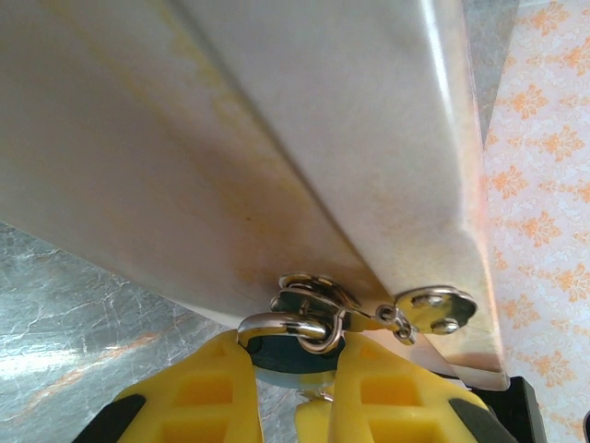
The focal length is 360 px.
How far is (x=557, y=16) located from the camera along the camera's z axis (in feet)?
1.988

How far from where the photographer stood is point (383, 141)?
0.131ft

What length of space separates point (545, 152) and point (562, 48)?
0.573 ft

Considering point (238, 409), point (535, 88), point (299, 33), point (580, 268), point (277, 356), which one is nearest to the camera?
point (299, 33)

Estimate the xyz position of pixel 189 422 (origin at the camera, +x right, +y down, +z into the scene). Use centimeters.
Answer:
(-1.6, 3.2, 5.8)

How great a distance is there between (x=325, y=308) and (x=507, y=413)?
0.129m

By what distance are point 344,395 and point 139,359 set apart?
0.464 feet

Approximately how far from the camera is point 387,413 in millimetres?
59

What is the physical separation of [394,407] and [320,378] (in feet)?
0.104

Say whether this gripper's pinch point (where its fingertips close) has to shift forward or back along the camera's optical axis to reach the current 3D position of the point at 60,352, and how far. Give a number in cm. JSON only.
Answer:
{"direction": "forward", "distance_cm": 5.1}

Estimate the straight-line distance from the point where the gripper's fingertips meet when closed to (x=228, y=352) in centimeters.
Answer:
2.0

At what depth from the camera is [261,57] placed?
0.112 feet

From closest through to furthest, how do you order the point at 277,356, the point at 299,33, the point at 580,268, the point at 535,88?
the point at 299,33 → the point at 277,356 → the point at 580,268 → the point at 535,88

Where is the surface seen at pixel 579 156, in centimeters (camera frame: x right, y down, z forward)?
(46.0, -10.5, 57.1)

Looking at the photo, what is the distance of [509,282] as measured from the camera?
0.613 meters

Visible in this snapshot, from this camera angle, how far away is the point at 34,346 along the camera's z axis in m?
0.137

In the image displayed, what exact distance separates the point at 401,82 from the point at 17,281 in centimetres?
14.7

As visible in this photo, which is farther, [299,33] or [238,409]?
[238,409]

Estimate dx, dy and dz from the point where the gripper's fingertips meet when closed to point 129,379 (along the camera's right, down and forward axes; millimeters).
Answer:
(-78, 40, 78)

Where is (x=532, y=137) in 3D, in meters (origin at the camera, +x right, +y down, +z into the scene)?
(0.412, -0.145, 0.612)

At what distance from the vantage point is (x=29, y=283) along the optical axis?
0.132m

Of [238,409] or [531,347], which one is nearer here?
[238,409]

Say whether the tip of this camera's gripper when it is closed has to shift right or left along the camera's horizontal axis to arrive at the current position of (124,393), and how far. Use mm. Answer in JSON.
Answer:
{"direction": "left", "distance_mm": 31}

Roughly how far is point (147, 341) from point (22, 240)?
0.244ft

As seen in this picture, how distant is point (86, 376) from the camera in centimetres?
15.5

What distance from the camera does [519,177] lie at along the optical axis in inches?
24.34

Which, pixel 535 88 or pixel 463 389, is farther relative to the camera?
pixel 535 88
